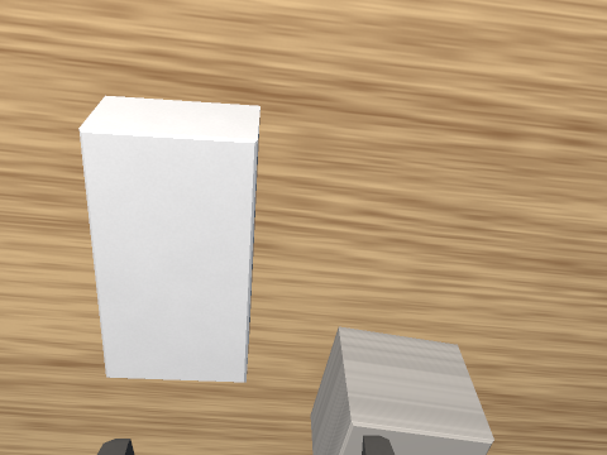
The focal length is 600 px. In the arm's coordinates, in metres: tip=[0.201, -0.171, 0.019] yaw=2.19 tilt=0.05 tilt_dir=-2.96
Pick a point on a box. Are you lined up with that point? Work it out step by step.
Box: pixel (172, 234)
Going straight down, the gripper lands at: (261, 198)
Error right in the picture ≈ -0.024 m
Error up in the picture ≈ 0.004 m
Picture right, in the arm's axes = (cos(yaw), sin(yaw)) = (cos(2.19), sin(2.19)) = (-0.580, 0.814)
Picture up, in the arm's axes = (-sin(yaw), cos(yaw)) = (-0.814, -0.580)
Move = error right × picture right + error up × picture up = -0.024 × (-0.580, 0.814) + 0.004 × (-0.814, -0.580) = (0.011, -0.022) m
Target = tip + move = (0.201, -0.171) + (0.011, -0.022) = (0.212, -0.193) m
Distance to move = √(0.011² + (-0.022)²) = 0.025 m
Lined up (within 0.02 m)? 0.025 ≥ 0.02, so no
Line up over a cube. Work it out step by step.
Cube: pixel (397, 397)
Going straight down, the gripper lands at: (261, 198)
Error right in the picture ≈ 0.044 m
Error up in the picture ≈ -0.059 m
Picture right, in the arm's axes = (cos(yaw), sin(yaw)) = (cos(2.19), sin(2.19)) = (-0.580, 0.814)
Picture up, in the arm's axes = (-sin(yaw), cos(yaw)) = (-0.814, -0.580)
Move = error right × picture right + error up × picture up = 0.044 × (-0.580, 0.814) + (-0.059) × (-0.814, -0.580) = (0.023, 0.070) m
Target = tip + move = (0.201, -0.171) + (0.023, 0.070) = (0.224, -0.101) m
Distance to move = √(0.023² + 0.070²) = 0.074 m
Lined up before the move (within 0.02 m)? 0.074 ≥ 0.02, so no
